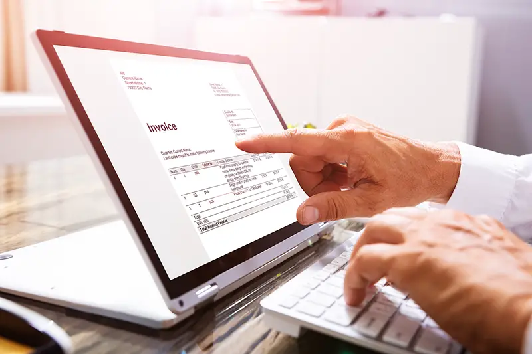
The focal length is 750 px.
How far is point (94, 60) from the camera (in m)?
0.59
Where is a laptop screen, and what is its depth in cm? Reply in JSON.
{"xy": [185, 149], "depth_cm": 62.7}
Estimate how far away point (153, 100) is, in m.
0.62
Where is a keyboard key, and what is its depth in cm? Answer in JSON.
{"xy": [342, 315], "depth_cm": 52.8}
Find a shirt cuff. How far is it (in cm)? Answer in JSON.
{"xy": [483, 182], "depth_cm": 76.9}
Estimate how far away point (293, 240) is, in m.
0.69
